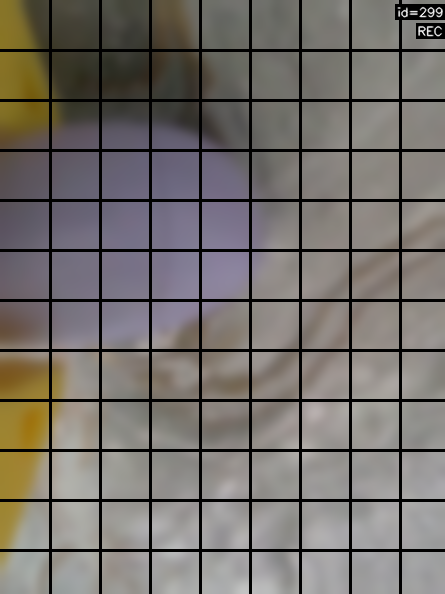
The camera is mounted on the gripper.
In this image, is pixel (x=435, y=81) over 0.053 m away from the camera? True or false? true
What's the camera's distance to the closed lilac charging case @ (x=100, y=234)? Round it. 0.07 m
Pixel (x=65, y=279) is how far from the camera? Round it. 0.07 m
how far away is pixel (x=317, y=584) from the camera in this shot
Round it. 0.19 m
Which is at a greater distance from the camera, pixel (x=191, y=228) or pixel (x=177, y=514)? pixel (x=177, y=514)
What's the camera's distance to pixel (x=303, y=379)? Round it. 0.14 m
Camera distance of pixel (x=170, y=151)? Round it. 0.08 m
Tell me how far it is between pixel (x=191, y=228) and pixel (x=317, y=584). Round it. 0.15 m
